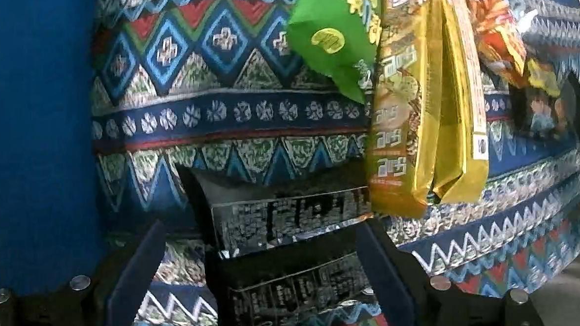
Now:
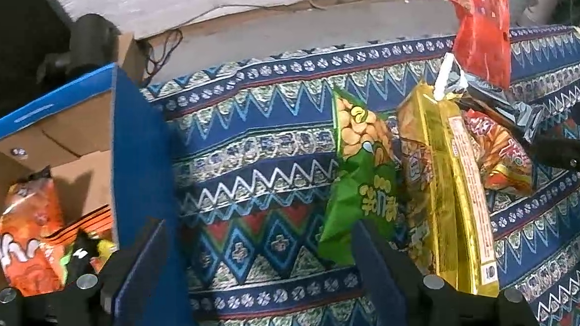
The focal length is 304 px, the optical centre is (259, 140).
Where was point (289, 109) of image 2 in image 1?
out of view
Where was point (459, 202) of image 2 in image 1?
[450, 50]
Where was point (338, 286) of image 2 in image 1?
[297, 115]
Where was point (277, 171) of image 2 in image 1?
out of view
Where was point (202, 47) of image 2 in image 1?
out of view
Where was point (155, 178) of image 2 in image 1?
out of view
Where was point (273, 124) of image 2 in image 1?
out of view
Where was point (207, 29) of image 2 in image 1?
out of view
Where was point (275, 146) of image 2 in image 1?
out of view
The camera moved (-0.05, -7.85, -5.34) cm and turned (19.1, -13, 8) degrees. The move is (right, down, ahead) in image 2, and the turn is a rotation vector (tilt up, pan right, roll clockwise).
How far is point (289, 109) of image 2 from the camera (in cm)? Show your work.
Same point in image 1: out of view, so can't triangulate
Estimated depth ≈ 28.1 cm
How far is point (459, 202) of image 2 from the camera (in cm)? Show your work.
Same point in image 1: (450, 50)
Lens distortion: too large to triangulate
Estimated depth ≈ 20.6 cm
